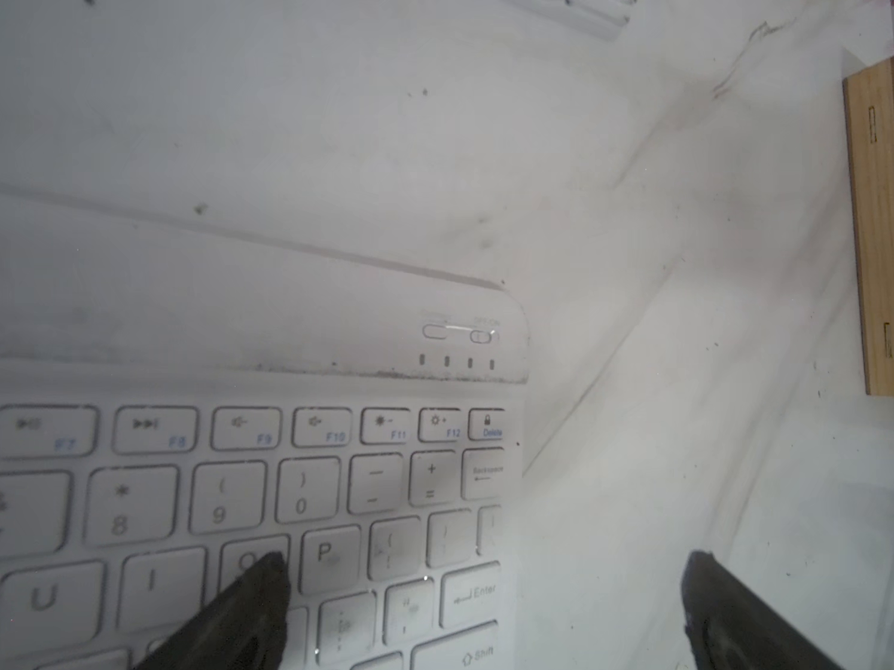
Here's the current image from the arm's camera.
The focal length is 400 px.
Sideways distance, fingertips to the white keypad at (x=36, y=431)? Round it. left by 9 centimetres
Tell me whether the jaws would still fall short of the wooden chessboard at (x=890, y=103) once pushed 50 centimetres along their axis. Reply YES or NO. NO
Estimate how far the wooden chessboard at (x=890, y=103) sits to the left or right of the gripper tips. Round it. right by 30 centimetres
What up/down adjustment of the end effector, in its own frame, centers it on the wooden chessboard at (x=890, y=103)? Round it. up by 11 centimetres
